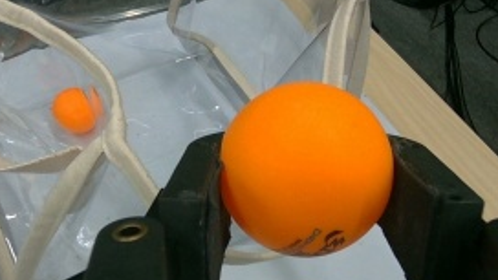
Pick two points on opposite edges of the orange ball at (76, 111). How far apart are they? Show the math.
Actual size: about 3.8 cm
Edge pixels: (75, 88), (78, 132)
Apparent size = sqrt((78 - 75)^2 + (132 - 88)^2) = 44 px
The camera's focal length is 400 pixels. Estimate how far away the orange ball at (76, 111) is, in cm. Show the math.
Depth = focal length * actual size / apparent size = 400 * 3.8 / 44 = 34.5 cm
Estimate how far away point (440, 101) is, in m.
0.46
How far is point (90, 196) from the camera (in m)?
0.18
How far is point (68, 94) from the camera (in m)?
0.34
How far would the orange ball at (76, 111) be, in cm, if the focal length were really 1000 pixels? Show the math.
Depth = focal length * actual size / apparent size = 1000 * 3.8 / 44 = 86.4 cm
